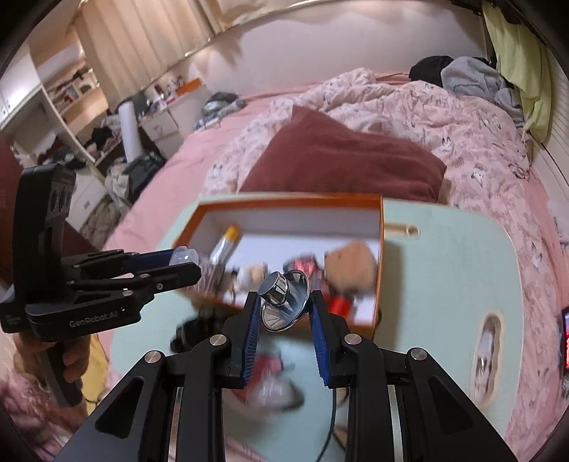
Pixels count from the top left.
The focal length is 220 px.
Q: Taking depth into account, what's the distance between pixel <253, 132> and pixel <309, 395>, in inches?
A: 26.2 inches
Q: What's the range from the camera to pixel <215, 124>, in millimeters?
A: 1012 millimeters
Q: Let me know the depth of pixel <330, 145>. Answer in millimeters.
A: 299 millimeters
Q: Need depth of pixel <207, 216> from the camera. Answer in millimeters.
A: 291 millimeters
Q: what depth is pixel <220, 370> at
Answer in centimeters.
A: 6.5 centimeters
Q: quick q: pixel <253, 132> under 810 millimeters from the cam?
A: yep
